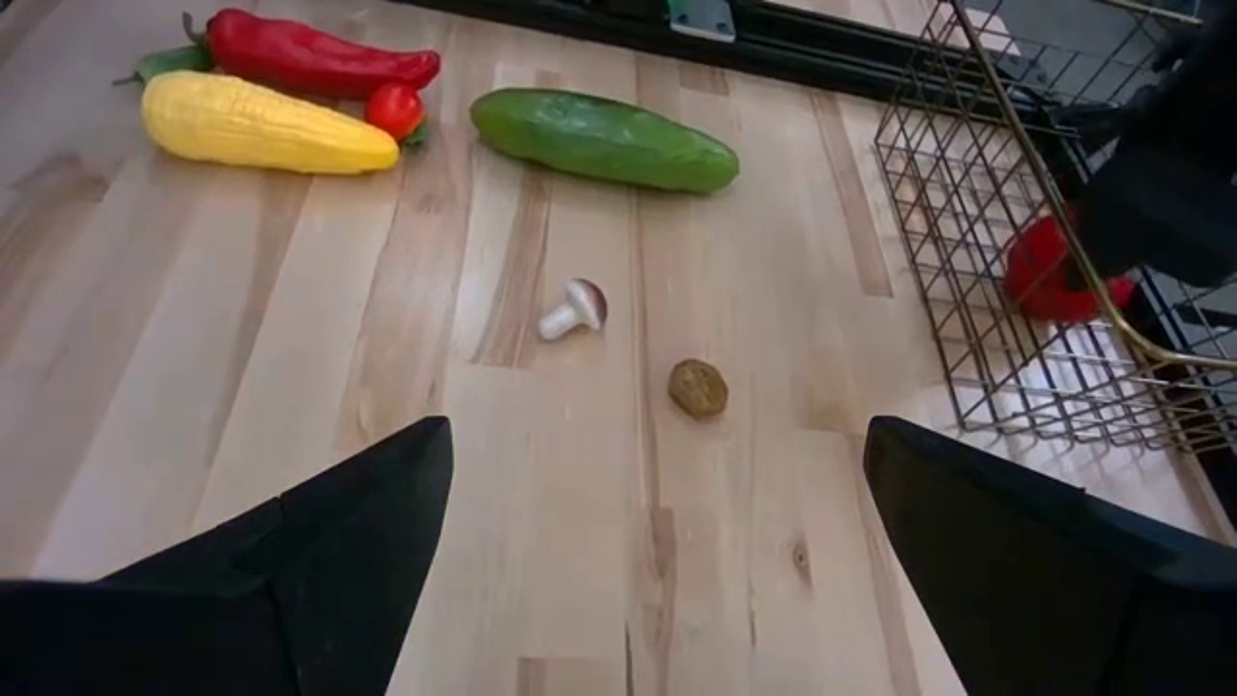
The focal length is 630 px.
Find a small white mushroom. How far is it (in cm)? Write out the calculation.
Location: (582, 312)
Edges: (562, 335), (596, 288)
Apparent span = sqrt((596 - 562)^2 + (335 - 288)^2) = 58 px
Actual span: about 3.0 cm
Distance from the camera = focal length * actual span / apparent span = 630 * 3.0 / 58 = 32.6 cm
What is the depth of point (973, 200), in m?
0.468
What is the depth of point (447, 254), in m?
0.337
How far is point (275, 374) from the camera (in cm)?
28.2
